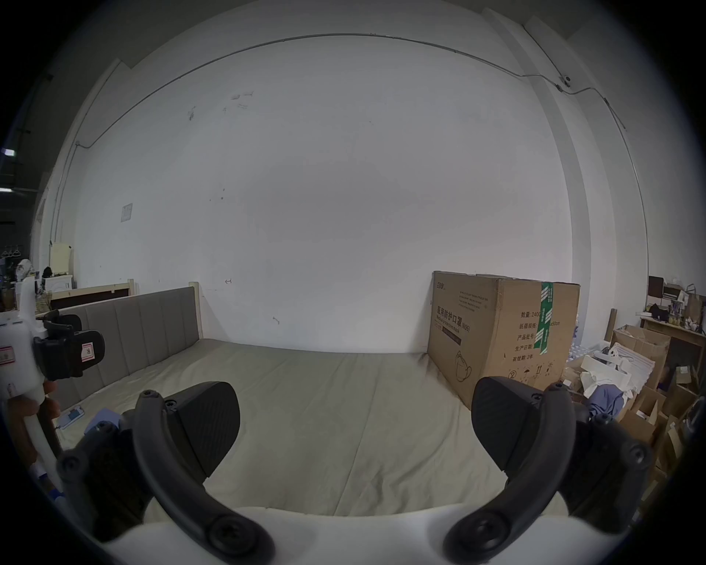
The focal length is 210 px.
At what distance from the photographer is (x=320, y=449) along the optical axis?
1.512 ft

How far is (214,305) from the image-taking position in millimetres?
1201

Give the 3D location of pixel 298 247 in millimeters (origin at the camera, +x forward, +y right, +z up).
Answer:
(1170, -311, 206)

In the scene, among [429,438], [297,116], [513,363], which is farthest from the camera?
[297,116]

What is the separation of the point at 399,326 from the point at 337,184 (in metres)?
0.915

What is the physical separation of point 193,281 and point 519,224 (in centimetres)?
229.9

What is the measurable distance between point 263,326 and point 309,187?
0.891 m

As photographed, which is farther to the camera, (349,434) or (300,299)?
(300,299)

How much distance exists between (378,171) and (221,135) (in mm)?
1215

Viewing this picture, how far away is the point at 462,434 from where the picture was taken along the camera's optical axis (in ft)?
1.598

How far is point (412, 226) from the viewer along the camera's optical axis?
1153 mm

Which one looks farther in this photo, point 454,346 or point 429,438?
point 454,346

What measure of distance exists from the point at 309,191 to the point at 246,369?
40.29 inches

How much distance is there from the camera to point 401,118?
1.087 metres

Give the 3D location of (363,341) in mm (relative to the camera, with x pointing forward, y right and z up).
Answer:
(1210, 62, -344)

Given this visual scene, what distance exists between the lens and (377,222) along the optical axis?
115.4 cm

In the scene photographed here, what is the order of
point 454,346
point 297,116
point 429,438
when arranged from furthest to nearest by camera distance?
point 297,116 → point 454,346 → point 429,438

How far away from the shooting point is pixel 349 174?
1.131 meters

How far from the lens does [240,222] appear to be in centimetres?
115.8

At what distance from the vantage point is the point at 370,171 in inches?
44.36

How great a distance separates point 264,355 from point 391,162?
1.342 meters

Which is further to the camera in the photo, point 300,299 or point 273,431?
point 300,299

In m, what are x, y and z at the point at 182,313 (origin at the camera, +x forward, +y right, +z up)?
(0.998, -1.044, -0.189)
